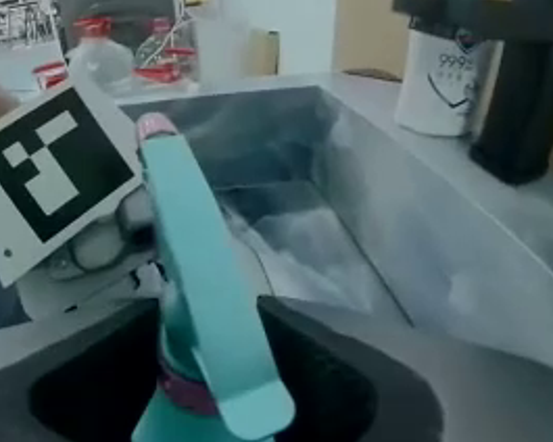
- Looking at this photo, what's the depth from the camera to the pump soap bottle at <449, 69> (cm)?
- 21.9 cm
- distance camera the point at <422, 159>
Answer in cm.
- 23.3 cm
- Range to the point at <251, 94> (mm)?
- 342 mm
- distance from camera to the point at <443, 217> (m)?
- 0.225 m
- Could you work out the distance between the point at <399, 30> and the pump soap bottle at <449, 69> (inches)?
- 9.2 in
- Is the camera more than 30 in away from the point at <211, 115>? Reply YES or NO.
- NO
